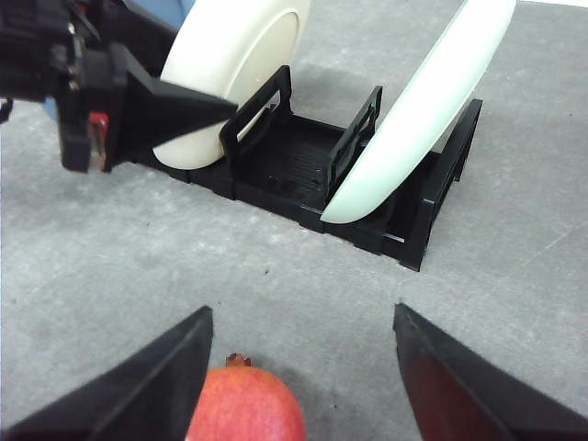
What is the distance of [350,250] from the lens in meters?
0.338

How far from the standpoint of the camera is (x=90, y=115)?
225 millimetres

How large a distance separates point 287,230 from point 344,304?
3.33 inches

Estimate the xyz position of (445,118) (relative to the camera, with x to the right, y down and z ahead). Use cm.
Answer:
(7.3, -5.2, 21.2)

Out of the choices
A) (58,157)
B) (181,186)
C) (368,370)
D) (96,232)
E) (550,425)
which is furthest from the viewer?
(58,157)

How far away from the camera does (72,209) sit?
1.278 feet

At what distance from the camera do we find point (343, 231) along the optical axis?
33.7 cm

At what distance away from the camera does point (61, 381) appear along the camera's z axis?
288 millimetres

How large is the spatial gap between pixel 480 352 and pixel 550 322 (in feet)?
0.182

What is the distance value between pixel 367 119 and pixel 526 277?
175 mm

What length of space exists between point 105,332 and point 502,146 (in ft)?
1.248

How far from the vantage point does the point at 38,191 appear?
40.9 cm

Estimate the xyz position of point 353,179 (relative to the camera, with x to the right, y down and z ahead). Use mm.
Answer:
(28, -22, 228)

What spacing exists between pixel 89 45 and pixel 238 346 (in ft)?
0.711

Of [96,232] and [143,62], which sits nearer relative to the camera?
[143,62]

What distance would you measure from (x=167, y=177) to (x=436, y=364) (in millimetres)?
363

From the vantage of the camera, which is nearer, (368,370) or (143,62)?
(368,370)

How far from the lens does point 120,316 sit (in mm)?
315

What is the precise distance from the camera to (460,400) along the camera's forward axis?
82mm

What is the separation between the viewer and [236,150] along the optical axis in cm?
35.9

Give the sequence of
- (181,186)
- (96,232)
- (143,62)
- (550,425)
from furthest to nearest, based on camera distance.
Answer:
(181,186)
(96,232)
(143,62)
(550,425)

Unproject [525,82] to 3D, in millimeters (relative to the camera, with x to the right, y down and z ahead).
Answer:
(245, -151, 459)

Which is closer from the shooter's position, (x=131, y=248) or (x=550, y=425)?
(x=550, y=425)
